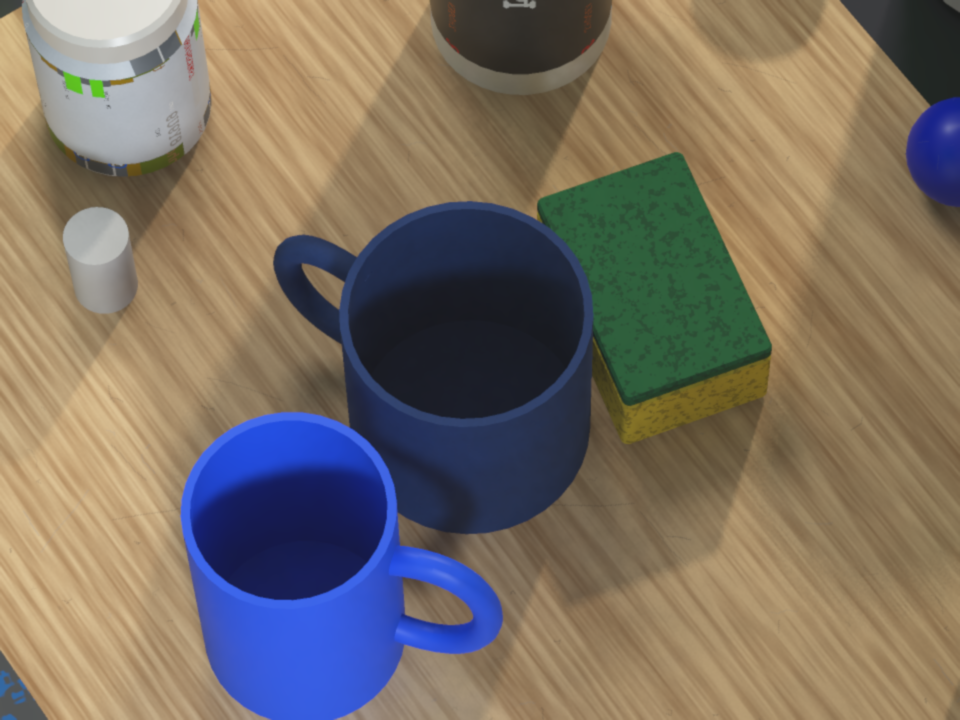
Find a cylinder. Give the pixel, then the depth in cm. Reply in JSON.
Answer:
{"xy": [100, 260], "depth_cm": 140.6}

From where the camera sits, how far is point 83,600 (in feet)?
4.555

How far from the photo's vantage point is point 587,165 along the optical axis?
1.464 metres

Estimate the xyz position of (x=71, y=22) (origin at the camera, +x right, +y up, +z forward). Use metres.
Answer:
(-0.142, 0.118, 1.383)

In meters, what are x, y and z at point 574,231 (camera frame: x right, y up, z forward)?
(0.034, 0.046, 1.408)

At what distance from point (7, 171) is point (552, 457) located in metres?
0.245

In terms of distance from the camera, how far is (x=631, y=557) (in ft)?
4.570

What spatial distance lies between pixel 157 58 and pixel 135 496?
0.508 feet

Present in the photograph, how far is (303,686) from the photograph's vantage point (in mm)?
1335

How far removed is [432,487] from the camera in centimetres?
136.7

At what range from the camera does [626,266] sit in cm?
140.2

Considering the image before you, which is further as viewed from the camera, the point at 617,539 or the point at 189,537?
the point at 617,539

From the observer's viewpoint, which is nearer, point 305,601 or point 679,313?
point 305,601

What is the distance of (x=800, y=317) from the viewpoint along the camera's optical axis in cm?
143.4

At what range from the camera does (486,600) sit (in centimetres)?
130.6

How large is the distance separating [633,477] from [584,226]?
0.091 meters

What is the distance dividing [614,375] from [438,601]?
100mm

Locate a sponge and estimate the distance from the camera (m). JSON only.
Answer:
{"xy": [660, 298], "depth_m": 1.396}
